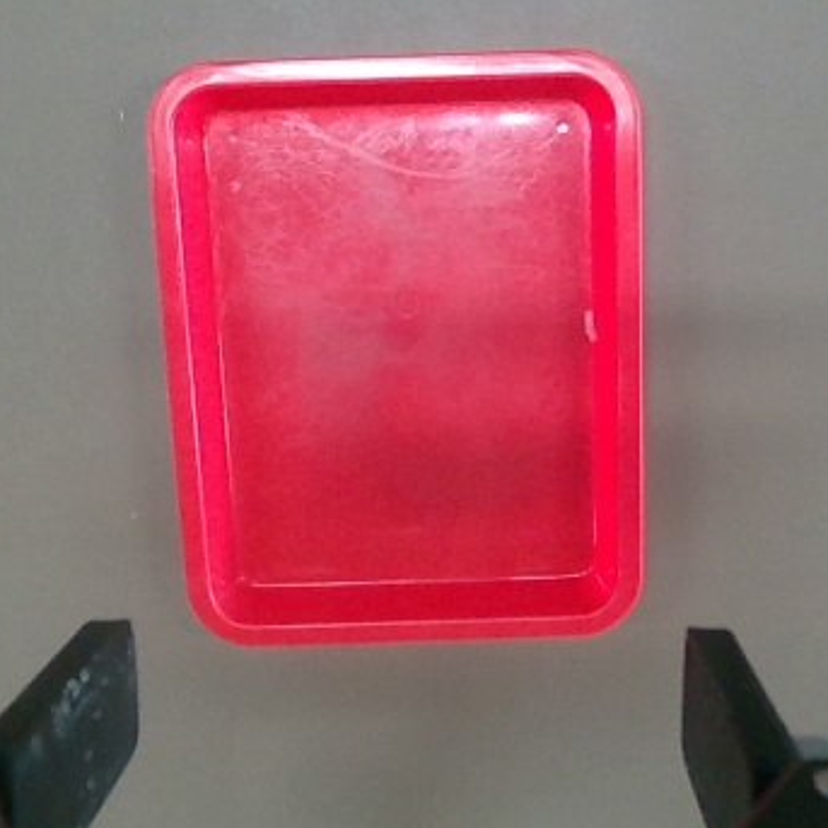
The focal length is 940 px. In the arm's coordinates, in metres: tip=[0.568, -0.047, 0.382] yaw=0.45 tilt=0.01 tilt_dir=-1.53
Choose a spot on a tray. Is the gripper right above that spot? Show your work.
Tray: at (397, 235)
Going straight down, the gripper lands at: (459, 331)
Error right in the picture: about -0.035 m
Error up in the picture: about 0.057 m
Picture right, in the arm's axes = (cos(yaw), sin(yaw)) = (cos(0.45), sin(0.45)) = (0.900, 0.435)
Picture up, in the arm's axes = (-sin(yaw), cos(yaw)) = (-0.435, 0.900)
Move = error right * picture right + error up * picture up = -0.035 * (0.900, 0.435) + 0.057 * (-0.435, 0.900) = (-0.056, 0.036) m
Goal = tip + move = (0.568, -0.047) + (-0.056, 0.036) = (0.512, -0.011) m
Distance to move = sqrt((-0.056)^2 + 0.036^2) = 0.067 m
Lined up (within 0.02 m)? 0.067 >= 0.02, so no
